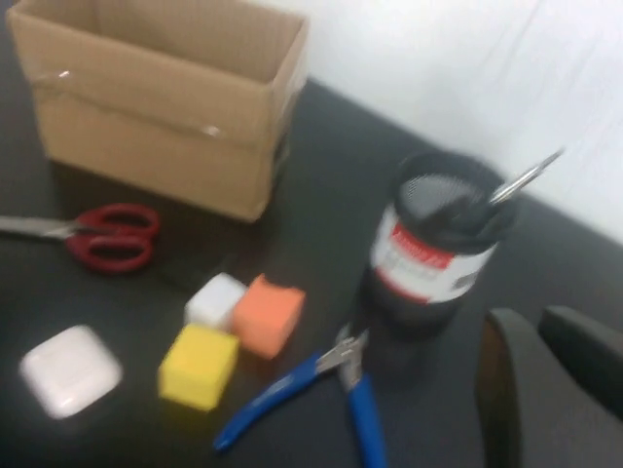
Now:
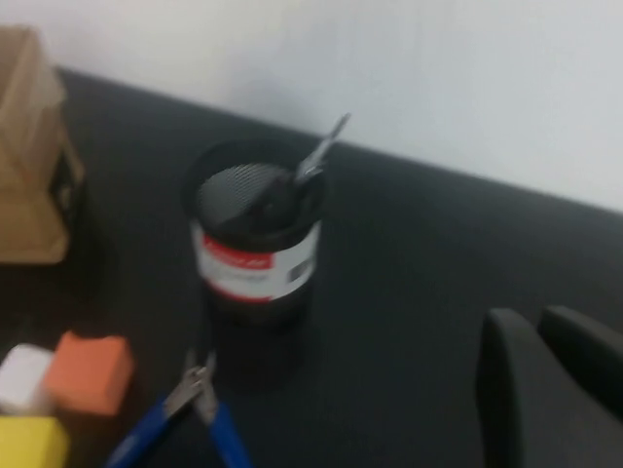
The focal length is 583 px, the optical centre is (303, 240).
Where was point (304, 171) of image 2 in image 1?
[501, 193]
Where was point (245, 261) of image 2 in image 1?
[427, 257]
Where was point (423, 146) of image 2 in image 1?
[590, 210]
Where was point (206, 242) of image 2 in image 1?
[396, 232]
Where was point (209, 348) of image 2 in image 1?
[364, 326]
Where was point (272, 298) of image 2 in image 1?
[430, 300]
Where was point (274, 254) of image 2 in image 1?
[454, 257]
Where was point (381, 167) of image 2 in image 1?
[543, 218]
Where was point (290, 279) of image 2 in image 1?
[454, 287]
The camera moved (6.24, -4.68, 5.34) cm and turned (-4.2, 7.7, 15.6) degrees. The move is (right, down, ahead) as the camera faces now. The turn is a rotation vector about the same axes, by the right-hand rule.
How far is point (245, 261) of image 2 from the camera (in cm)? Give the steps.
In image 1: (427, 257)
Lens distortion: small
With the camera's turn undone = (427, 257) rotated by (4.2, -7.7, -15.6) degrees = (342, 192)
Parallax in x = 342 - 245 = 97 px
Pixels from centre = 342 - 303 = 39 px
Depth = (focal length * move right - pixels from centre * move ahead) / parallax = (583 * 6.24 - 39 * 5.34) / 97 = (3637.92 - 208.26) / 97 = 3429.66 / 97 = 35.4 cm
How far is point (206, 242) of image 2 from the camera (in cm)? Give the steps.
In image 1: (396, 232)
Lens distortion: small
With the camera's turn undone = (396, 232) rotated by (4.2, -7.7, -15.6) degrees = (307, 176)
Parallax in x = 307 - 206 = 101 px
Pixels from centre = 307 - 303 = 4 px
Depth = (focal length * move right - pixels from centre * move ahead) / parallax = (583 * 6.24 - 4 * 5.34) / 101 = (3637.92 - 21.36) / 101 = 3616.56 / 101 = 35.8 cm
